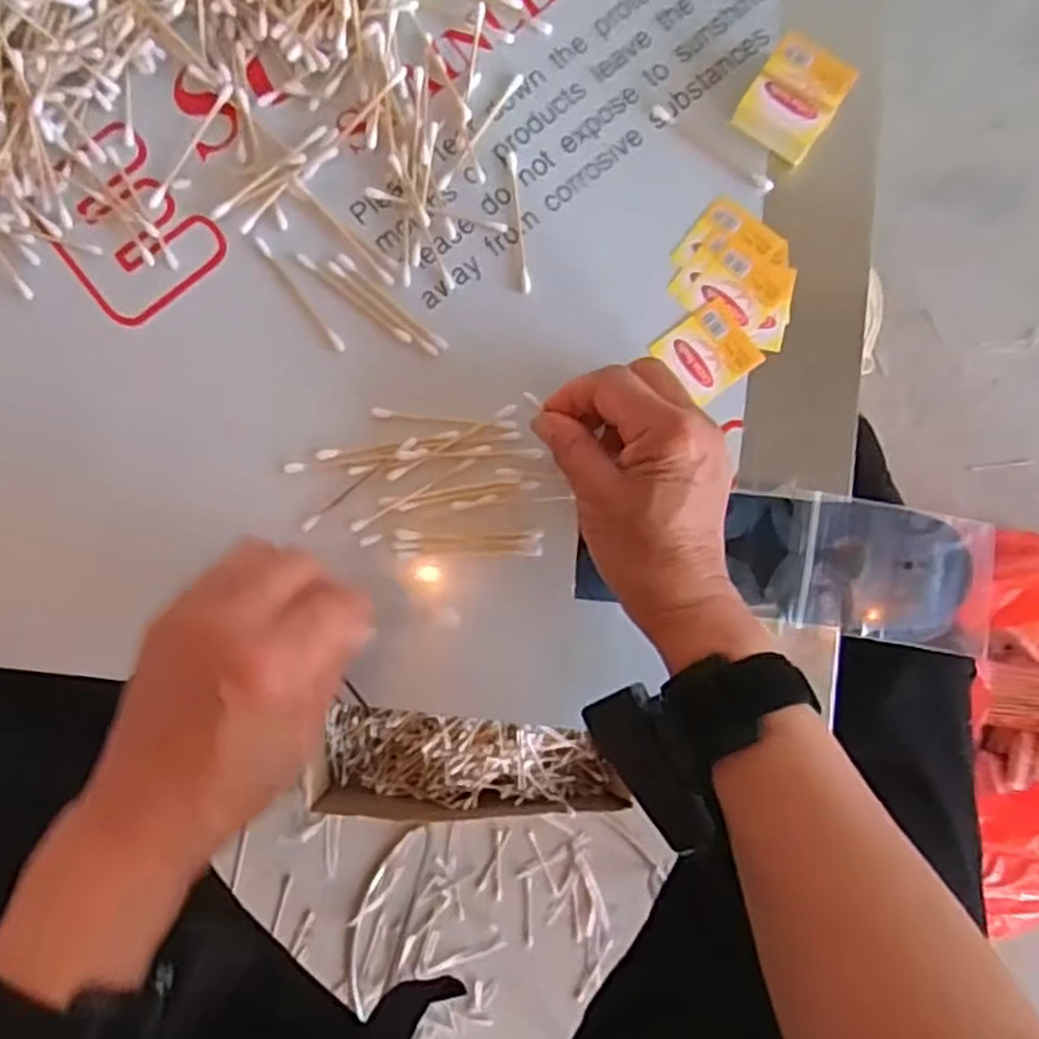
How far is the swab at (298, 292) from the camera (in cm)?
39.5
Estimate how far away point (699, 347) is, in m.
0.40
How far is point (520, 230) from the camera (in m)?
0.40
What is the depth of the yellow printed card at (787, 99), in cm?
39.0
